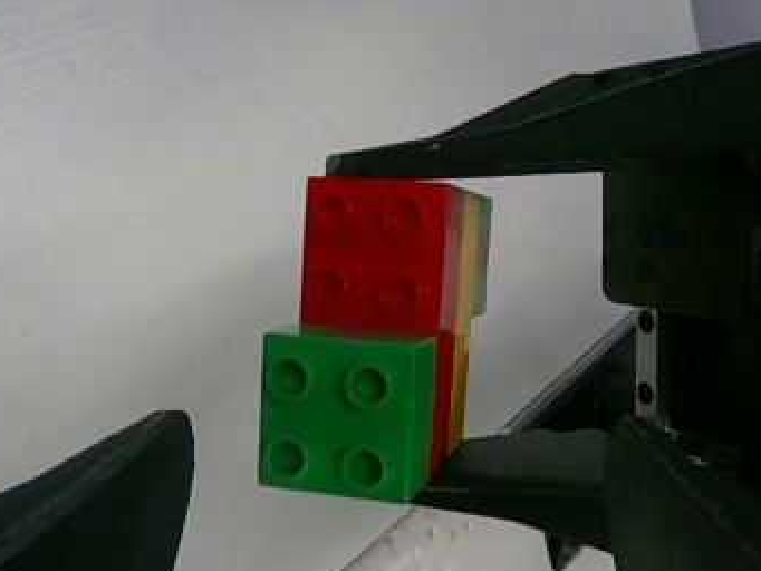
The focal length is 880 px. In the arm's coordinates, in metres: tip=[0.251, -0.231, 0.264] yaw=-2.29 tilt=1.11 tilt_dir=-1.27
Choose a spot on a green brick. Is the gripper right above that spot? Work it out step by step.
Green brick: pixel (347, 402)
Going straight down, the gripper lands at: (293, 419)
Offset right in the picture ≈ 0.007 m
Offset up in the picture ≈ 0.004 m
Picture right, in the arm's axes = (cos(yaw), sin(yaw)) = (cos(-2.29), sin(-2.29)) = (-0.659, -0.752)
Picture up, in the arm's axes = (-sin(yaw), cos(yaw)) = (0.752, -0.659)
Move = offset right × picture right + offset up × picture up = 0.007 × (-0.659, -0.752) + 0.004 × (0.752, -0.659) = (-0.002, -0.008) m
Target = tip + move = (0.251, -0.231) + (-0.002, -0.008) = (0.249, -0.239) m
Length of the move = √((-0.002)² + (-0.008)²) = 0.008 m
Lined up (within 0.02 m)? 0.008 < 0.02, so yes
